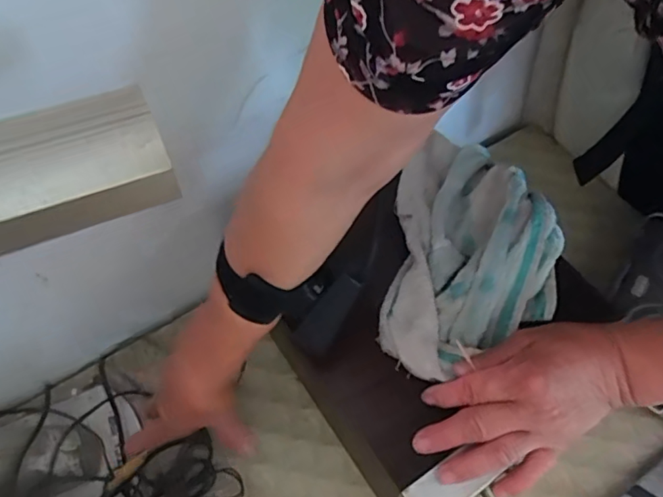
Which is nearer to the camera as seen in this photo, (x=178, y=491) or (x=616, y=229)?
(x=178, y=491)

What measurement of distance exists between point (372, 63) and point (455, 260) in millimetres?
215

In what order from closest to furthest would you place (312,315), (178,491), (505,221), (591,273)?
(312,315) < (505,221) < (178,491) < (591,273)

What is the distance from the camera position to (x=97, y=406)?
508 mm

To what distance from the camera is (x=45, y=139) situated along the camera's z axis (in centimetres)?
21.0

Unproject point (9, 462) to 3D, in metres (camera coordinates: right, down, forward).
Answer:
(-0.259, 0.172, 0.426)

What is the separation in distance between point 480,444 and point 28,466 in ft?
1.214

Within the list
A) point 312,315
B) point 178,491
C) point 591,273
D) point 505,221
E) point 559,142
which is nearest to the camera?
point 312,315

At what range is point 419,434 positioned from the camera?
366 mm

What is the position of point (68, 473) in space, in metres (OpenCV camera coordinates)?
(-0.234, 0.200, 0.471)

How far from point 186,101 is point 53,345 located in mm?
295

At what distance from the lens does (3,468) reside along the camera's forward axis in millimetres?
421

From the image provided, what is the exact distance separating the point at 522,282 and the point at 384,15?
0.256 meters

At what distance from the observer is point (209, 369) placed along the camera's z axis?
381mm

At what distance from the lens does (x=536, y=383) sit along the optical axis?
13.17 inches

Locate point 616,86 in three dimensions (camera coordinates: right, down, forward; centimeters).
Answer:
(28.1, -16.0, 52.1)

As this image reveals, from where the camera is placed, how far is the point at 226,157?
45.5cm

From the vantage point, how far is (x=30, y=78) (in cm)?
32.2

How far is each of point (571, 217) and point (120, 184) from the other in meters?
0.581

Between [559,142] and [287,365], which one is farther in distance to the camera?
[559,142]

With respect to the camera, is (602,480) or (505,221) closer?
(505,221)

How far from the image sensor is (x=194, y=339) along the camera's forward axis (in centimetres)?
37.1

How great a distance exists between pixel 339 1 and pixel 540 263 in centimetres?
26.9
